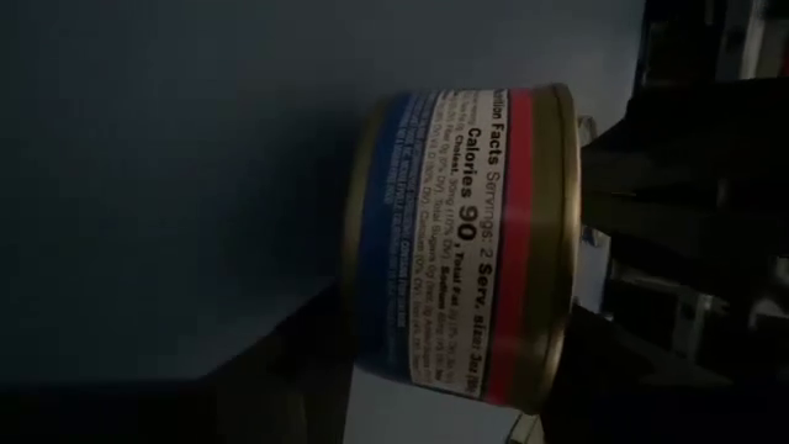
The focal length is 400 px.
(1) how wide the blue-and-red labelled can @ (464, 209) is? Reply in plain English.
Solution: The real-world width of the blue-and-red labelled can @ (464, 209) is close to 1.7 inches.
(2) Length of the blue-and-red labelled can @ (464, 209) (longest side)? Reply in plain English.
Solution: The overall length of the blue-and-red labelled can @ (464, 209) works out to 2.6 inches.
(3) Looking at this photo, what's the depth of the blue-and-red labelled can @ (464, 209)? Reply in plain English.
Solution: Relative to the camera, the blue-and-red labelled can @ (464, 209) sits at a depth of 3.0 inches.
